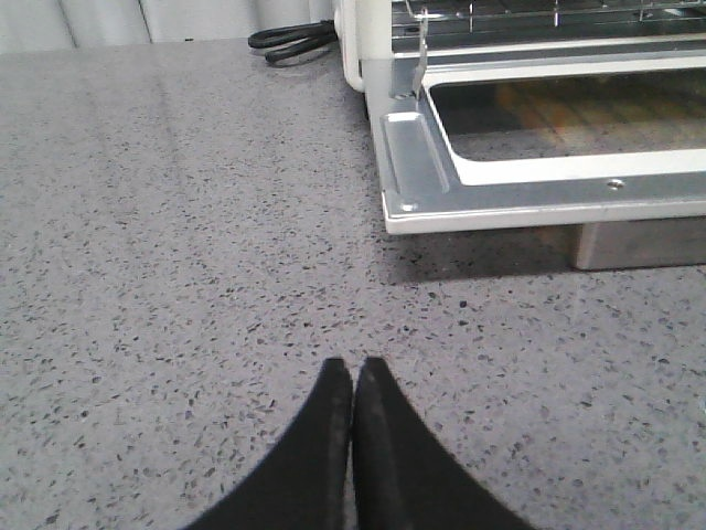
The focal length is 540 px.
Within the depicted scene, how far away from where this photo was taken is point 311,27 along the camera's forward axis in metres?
0.51

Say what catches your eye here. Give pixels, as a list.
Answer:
- black cable (292, 41)

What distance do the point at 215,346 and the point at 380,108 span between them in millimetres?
139

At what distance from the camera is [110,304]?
0.22m

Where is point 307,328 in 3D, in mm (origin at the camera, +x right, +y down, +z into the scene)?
(-17, 31, 198)

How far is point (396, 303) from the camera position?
206mm

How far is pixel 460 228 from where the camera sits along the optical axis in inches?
7.63

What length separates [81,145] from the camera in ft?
1.16

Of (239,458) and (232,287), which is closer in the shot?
(239,458)

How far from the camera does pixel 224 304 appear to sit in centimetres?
21.3

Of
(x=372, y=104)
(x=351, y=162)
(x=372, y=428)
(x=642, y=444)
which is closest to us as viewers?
(x=372, y=428)

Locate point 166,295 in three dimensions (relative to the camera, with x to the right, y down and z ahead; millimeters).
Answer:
(-76, 21, 220)

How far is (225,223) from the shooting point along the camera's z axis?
0.26 m

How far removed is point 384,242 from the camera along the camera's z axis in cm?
23.9

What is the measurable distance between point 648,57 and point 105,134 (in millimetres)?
338

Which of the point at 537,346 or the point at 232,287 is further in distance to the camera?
the point at 232,287

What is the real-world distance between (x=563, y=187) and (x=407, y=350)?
83mm
